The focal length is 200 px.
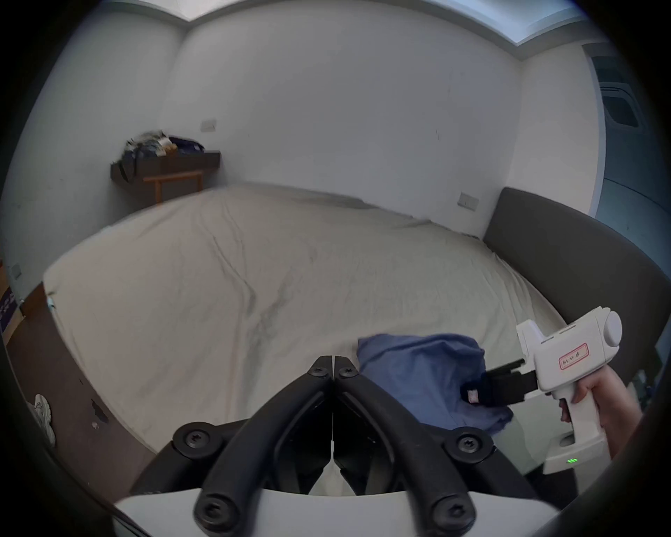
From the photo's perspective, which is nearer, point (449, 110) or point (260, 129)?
point (449, 110)

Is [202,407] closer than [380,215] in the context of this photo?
Yes

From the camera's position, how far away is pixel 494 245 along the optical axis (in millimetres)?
1145

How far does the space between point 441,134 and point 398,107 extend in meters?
0.350

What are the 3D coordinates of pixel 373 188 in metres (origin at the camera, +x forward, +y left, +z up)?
(1.333, -0.267, 0.583)

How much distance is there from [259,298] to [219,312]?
0.073 meters

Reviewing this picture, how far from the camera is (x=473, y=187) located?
1193 mm

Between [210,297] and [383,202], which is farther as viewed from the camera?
[383,202]

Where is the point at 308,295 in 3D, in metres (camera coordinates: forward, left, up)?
(0.355, 0.050, -0.047)

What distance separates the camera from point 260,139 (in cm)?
121.4

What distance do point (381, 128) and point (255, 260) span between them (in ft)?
4.123

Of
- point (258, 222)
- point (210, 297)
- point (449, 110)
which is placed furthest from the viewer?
point (449, 110)

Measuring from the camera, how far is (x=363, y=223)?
77.2 cm

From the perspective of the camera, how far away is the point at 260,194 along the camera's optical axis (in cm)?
86.9

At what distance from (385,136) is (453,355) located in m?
1.370

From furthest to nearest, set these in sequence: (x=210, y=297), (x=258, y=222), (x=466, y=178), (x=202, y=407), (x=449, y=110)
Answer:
(x=466, y=178)
(x=449, y=110)
(x=258, y=222)
(x=210, y=297)
(x=202, y=407)

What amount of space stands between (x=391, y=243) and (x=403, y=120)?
1.034 m

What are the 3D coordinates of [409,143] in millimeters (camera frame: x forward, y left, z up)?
(1125, -506, 866)

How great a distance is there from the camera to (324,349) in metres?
0.268

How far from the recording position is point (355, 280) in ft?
1.413

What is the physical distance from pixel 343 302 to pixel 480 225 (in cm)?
156.7

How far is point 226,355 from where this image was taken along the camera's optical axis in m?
0.220

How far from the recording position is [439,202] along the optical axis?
130.8 centimetres
